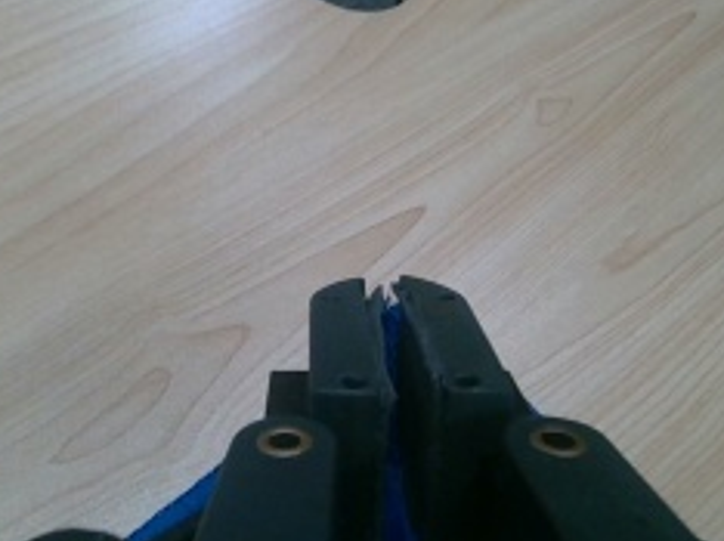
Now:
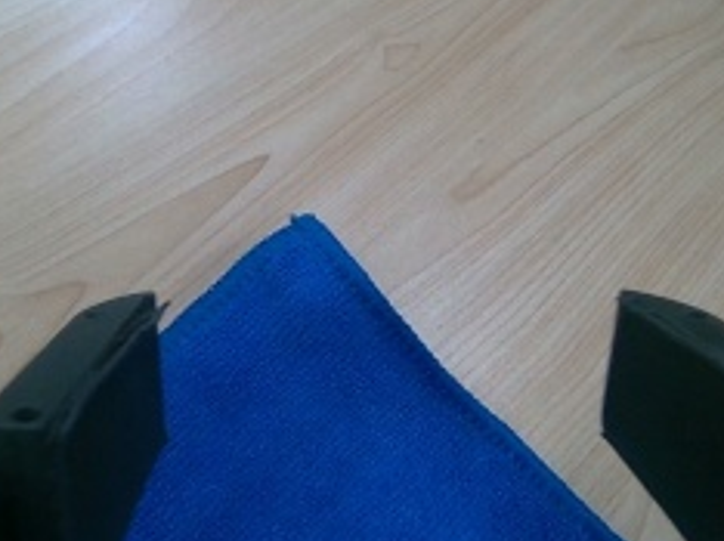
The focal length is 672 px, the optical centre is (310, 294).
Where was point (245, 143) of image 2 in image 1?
[402, 193]
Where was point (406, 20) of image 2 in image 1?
[559, 72]
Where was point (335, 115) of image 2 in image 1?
[490, 170]
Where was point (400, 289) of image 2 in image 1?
[553, 360]
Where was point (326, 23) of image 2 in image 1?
[479, 70]
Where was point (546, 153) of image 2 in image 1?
[699, 225]
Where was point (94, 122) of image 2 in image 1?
[255, 159]
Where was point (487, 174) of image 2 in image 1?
[640, 244]
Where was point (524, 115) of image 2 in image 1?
[677, 183]
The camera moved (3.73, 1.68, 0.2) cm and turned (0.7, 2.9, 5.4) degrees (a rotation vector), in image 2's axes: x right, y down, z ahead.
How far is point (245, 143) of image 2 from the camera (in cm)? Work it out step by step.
Match in image 1: (402, 193)
Lens distortion: small
With the camera's turn undone = (402, 193) rotated by (-0.7, -2.9, -5.4) degrees = (358, 195)
Disparity in x = 358 - 245 = 113 px
Pixels from centre = 358 - 310 = 48 px
Depth = (focal length · move right - pixels from centre · move ahead) / disparity = (672 · 3.73 - 48 · 0.2) / 113 = (2506.56 - 9.6) / 113 = 2496.96 / 113 = 22.1 cm
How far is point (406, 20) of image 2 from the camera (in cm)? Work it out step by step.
Match in image 1: (559, 72)
Lens distortion: small
With the camera's turn undone = (559, 72) rotated by (-0.7, -2.9, -5.4) degrees = (499, 64)
Disparity in x = 499 - 406 = 93 px
Pixels from centre = 499 - 310 = 189 px
Depth = (focal length · move right - pixels from centre · move ahead) / disparity = (672 · 3.73 - 189 · 0.2) / 93 = (2506.56 - 37.8) / 93 = 2468.76 / 93 = 26.5 cm
